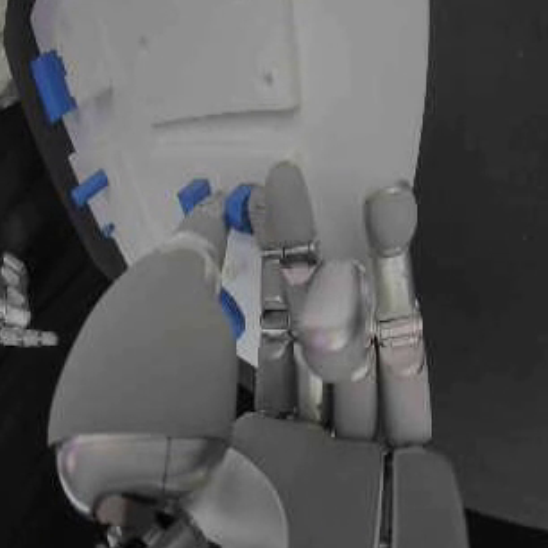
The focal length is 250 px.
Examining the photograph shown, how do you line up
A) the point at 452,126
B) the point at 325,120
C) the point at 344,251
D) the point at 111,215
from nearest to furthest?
the point at 452,126
the point at 325,120
the point at 344,251
the point at 111,215

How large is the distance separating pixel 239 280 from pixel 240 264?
2.4cm

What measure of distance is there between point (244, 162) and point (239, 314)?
12.5cm

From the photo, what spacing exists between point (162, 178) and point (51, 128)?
0.362 m

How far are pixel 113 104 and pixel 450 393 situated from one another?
1.046 feet

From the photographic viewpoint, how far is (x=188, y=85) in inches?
4.16

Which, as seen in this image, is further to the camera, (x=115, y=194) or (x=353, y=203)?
(x=115, y=194)

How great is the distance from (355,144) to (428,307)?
0.082m

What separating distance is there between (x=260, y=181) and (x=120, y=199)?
0.594 ft

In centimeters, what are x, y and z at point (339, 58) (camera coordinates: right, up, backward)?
(2.6, 6.4, -7.6)

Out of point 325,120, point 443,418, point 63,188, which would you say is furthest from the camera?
point 63,188

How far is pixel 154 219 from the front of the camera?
0.708 feet

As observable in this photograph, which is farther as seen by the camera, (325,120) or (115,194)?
(115,194)

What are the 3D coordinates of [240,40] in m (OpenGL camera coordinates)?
(-0.012, 0.077, -0.082)

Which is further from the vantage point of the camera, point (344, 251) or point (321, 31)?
point (344, 251)

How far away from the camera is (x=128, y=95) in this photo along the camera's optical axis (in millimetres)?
142

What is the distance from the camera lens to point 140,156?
17.5 centimetres

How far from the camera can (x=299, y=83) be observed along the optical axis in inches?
3.49

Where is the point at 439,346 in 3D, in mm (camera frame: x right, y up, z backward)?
(103, -35, -128)

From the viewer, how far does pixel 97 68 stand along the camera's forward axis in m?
0.131

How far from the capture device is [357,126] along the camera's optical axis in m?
0.088

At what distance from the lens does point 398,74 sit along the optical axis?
6.9 centimetres

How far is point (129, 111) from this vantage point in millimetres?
151
